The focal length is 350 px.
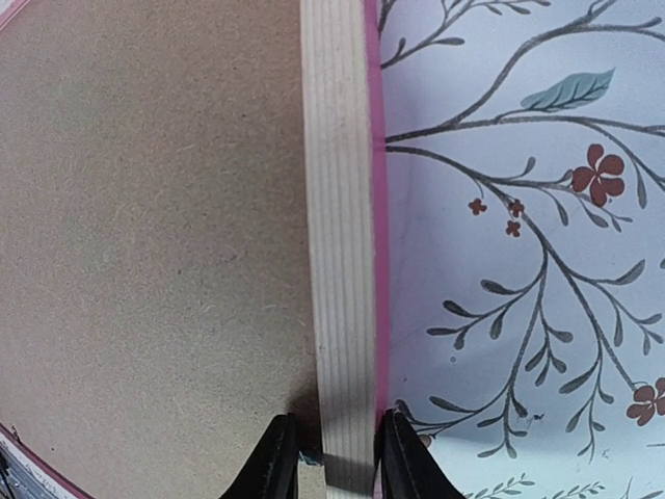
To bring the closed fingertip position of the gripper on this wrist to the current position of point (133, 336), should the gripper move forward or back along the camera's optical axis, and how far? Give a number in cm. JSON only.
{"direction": "forward", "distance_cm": 2.1}

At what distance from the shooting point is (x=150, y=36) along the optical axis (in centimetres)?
9.5

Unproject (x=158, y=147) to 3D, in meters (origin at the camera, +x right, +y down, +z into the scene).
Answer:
(-0.055, -0.032, 0.099)

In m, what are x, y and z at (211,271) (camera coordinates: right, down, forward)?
(-0.036, 0.007, 0.100)

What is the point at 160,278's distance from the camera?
0.106 metres

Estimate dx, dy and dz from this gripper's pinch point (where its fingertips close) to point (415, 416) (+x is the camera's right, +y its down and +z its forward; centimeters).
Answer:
(2.3, -0.2, 0.3)

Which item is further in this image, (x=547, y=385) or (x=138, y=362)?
(x=138, y=362)

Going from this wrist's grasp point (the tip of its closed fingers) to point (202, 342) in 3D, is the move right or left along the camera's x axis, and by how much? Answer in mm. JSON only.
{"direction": "left", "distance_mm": 44}

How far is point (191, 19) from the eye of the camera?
0.090 meters

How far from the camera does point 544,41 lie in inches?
2.69

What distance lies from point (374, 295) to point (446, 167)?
0.035 metres

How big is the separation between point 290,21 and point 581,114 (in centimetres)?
8.0

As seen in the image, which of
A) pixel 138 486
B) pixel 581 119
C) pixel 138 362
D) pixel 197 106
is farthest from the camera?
pixel 138 486

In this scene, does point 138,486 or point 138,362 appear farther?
point 138,486

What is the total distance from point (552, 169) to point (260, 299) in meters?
0.085

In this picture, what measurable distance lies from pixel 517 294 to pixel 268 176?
0.072 meters

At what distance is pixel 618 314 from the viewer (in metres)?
0.075

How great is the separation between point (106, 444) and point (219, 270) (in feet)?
0.435

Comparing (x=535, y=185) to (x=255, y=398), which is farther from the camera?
(x=255, y=398)

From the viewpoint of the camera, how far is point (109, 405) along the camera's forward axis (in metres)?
0.128

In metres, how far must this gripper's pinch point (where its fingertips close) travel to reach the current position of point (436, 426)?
0.030

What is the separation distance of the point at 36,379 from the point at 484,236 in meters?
0.239

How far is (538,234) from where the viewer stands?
0.257 feet

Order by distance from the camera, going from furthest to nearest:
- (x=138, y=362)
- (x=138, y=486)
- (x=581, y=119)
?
1. (x=138, y=486)
2. (x=138, y=362)
3. (x=581, y=119)

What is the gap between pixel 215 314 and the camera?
0.334ft

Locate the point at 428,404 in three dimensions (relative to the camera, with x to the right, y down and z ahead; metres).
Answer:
(0.028, 0.046, 0.095)

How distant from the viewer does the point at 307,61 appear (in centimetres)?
7.6
